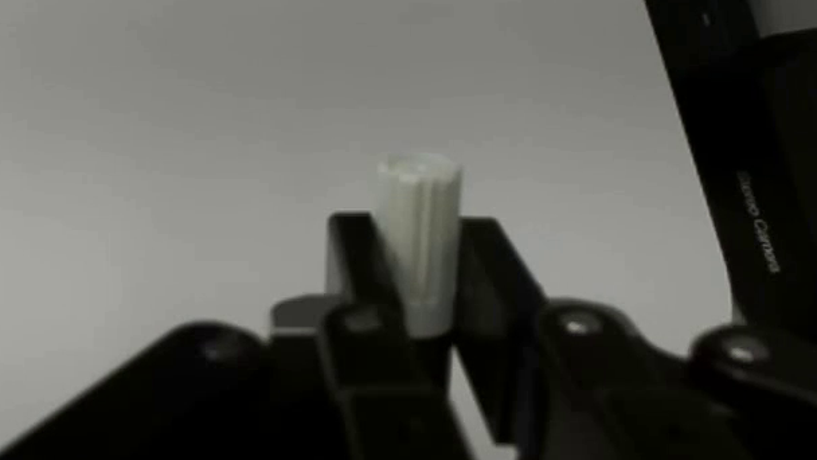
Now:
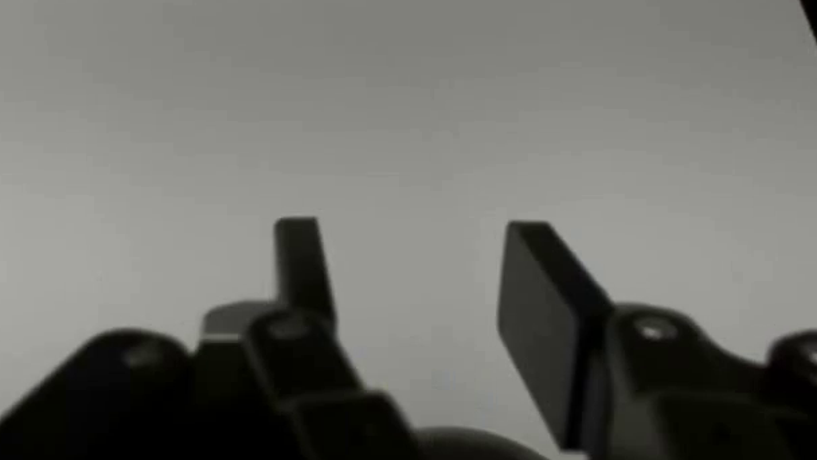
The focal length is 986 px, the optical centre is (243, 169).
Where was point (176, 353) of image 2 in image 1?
on the gripper
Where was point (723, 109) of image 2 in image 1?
[599, 199]
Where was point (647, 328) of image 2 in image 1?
on the gripper
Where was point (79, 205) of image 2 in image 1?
out of view
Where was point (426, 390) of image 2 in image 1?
out of view
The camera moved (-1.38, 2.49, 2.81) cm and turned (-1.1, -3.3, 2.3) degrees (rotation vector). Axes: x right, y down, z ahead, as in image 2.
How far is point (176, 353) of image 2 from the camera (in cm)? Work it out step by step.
In image 1: it moves with the camera, so can't triangulate
Estimated depth ≈ 12.0 cm
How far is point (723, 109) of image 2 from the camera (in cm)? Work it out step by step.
In image 1: (599, 199)
Lens distortion: small
With the camera's turn undone = (599, 199) rotated by (1.1, 3.3, -2.3) degrees = (665, 165)
Shift in x = 665 - 723 = -58 px
Pixels from centre = 665 - 243 = 422 px
Depth = (focal length * move right - pixels from centre * move ahead) / shift = (986 * (-1.38) - 422 * 2.81) / (-58) = (-1360.68 - 1185.82) / (-58) = -2546.5 / (-58) = 43.9 cm
